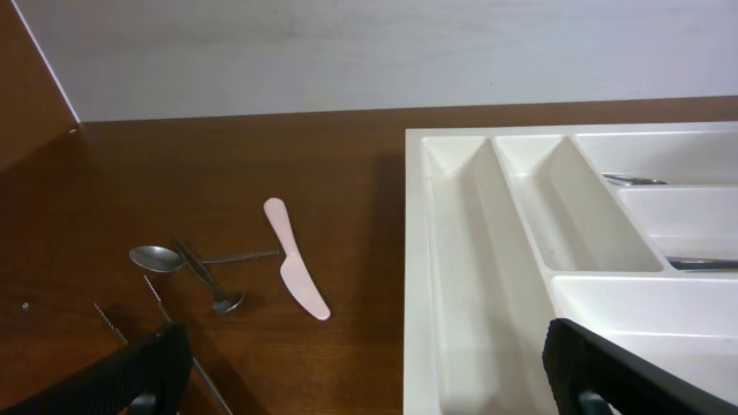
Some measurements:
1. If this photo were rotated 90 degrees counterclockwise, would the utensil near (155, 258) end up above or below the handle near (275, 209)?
below
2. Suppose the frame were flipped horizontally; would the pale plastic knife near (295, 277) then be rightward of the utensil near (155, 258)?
no
